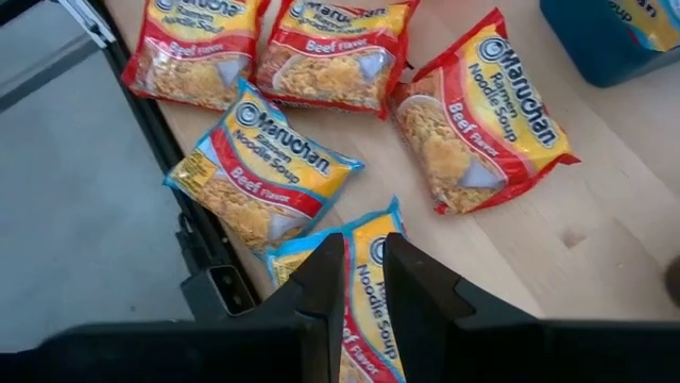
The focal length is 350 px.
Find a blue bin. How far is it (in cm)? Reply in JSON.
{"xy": [610, 57], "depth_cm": 27.3}
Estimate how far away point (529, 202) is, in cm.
29.1
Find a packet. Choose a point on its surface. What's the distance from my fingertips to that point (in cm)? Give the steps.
Where the fingertips would meet: at (372, 251), depth ≈ 10.9 cm
Packet: at (485, 138), depth ≈ 25.9 cm
Ahead = object depth - fingertip depth = 25.9 - 10.9 = 15.0 cm
Right of the fingertips ≈ 9.9 cm
Down from the fingertips ≈ -5.9 cm
Distance = √(ahead² + right² + down²) = √(15.0² + 9.9² + (-5.9)²) = 18.9 cm
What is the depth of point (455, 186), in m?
0.267
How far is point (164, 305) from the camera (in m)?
1.207
